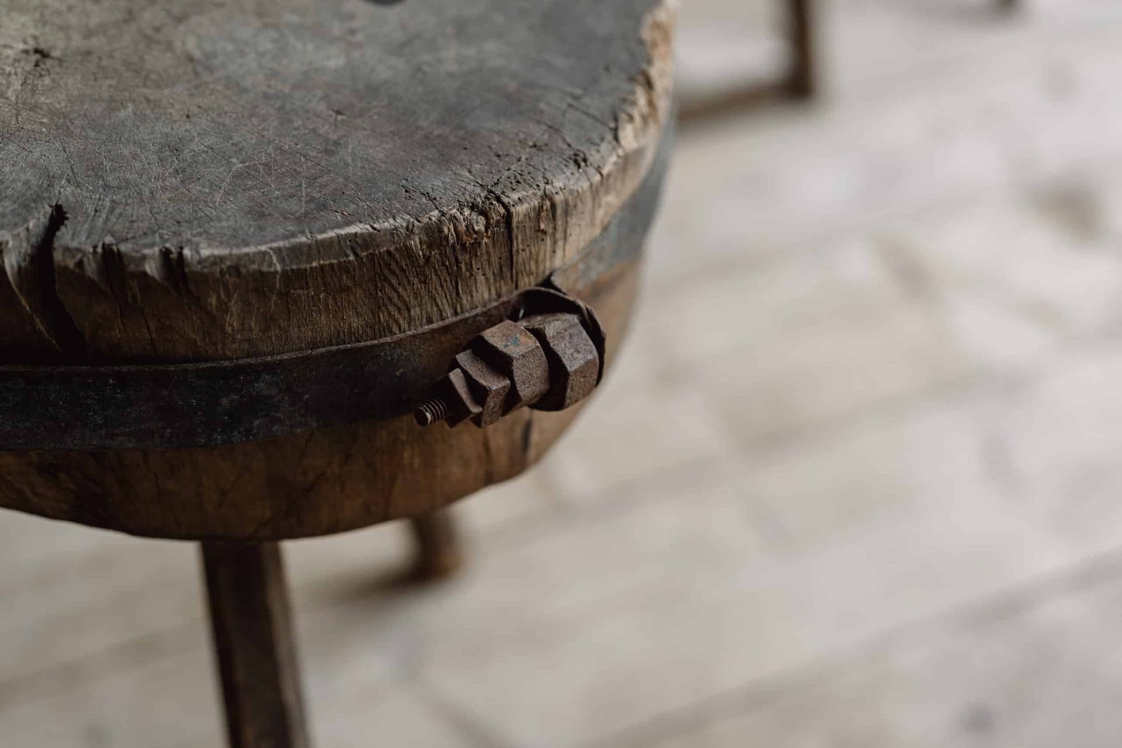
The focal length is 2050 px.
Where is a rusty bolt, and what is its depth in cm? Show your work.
Position in the image: (515, 371)
Opposite edges: (414, 414), (594, 345)
Size in the image = √((594 − 414)² + (414 − 345)²) = 193 px
Physical size ≈ 7.7 cm
Distance from the camera = focal length × physical size / size in the image = 2050 × 7.7 / 193 = 81.8 cm
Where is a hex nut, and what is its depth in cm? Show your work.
Position in the image: (564, 359)
Opposite edges: (556, 313), (575, 404)
Size in the image = √((575 − 556)² + (404 − 313)²) = 93 px
Physical size ≈ 3.8 cm
Distance from the camera = focal length × physical size / size in the image = 2050 × 3.8 / 93 = 83.8 cm
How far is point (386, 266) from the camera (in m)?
0.818
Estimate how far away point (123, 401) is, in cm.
81.2
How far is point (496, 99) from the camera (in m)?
0.892
